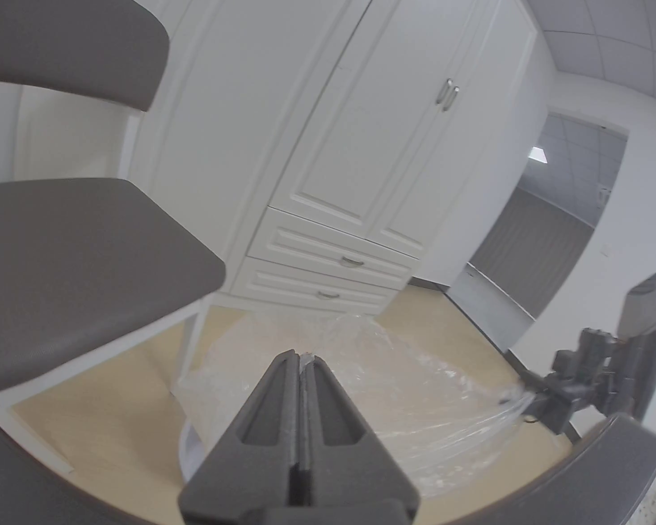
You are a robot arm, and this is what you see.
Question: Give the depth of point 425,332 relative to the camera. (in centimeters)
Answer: 154.8 centimeters

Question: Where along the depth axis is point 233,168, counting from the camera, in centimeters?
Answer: 55.0 centimeters

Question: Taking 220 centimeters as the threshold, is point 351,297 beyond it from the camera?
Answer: no

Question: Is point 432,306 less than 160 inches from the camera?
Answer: yes

